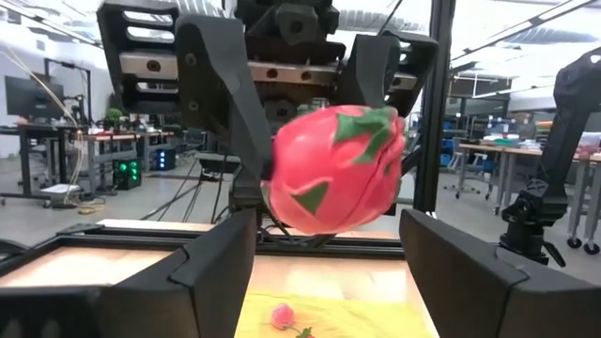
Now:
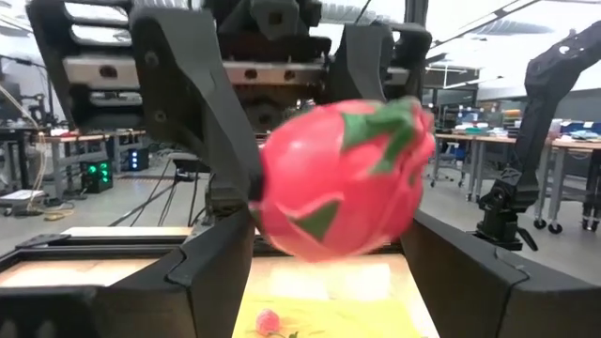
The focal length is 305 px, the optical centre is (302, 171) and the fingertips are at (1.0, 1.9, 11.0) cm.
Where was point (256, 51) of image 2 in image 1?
[278, 53]
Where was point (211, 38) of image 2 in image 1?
[240, 42]
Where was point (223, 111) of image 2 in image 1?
[245, 105]
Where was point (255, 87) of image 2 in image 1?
[276, 85]
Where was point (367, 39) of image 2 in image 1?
[375, 48]
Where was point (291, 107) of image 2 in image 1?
[305, 104]
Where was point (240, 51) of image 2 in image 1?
[264, 52]
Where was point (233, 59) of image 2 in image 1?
[257, 60]
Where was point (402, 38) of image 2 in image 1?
[412, 47]
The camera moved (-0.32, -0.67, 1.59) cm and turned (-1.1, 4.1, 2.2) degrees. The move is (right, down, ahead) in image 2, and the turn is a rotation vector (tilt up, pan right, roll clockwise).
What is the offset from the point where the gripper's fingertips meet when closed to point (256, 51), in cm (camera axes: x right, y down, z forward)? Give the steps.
Same point in image 1: (278, 53)
Lens distortion: small
With the camera's turn undone = (278, 53) rotated by (1.1, -4.1, -2.2) degrees = (251, 47)
Disparity in x = 251 - 256 = -5 px, too small to triangulate
Depth ≈ 15.2 cm
Right of the camera = (x - centre x) * depth / focal length = (256 - 302) * 15.2 / 305 = -2.3 cm
Down from the camera = (y - centre y) * depth / focal length = (51 - 171) * 15.2 / 305 = -6.0 cm
From the fingertips = (right, down, depth) - fingertips = (-2.3, -6.0, 15.2) - (1.0, 1.9, 11.0) = (-3.3, -7.9, 4.2) cm
Would closing now pinch that exact spot? no
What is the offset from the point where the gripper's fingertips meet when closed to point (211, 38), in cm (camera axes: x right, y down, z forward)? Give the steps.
Same point in image 1: (240, 42)
Lens distortion: small
With the camera's turn undone = (240, 42) rotated by (1.1, -4.1, -2.2) degrees = (211, 36)
Disparity in y = 36 - 38 = -2 px, too small to triangulate
Depth ≈ 11.7 cm
Right of the camera = (x - centre x) * depth / focal length = (211 - 302) * 11.7 / 305 = -3.5 cm
Down from the camera = (y - centre y) * depth / focal length = (38 - 171) * 11.7 / 305 = -5.1 cm
From the fingertips = (right, down, depth) - fingertips = (-3.5, -5.1, 11.7) - (1.0, 1.9, 11.0) = (-4.5, -7.0, 0.7) cm
Would closing now pinch that exact spot? no
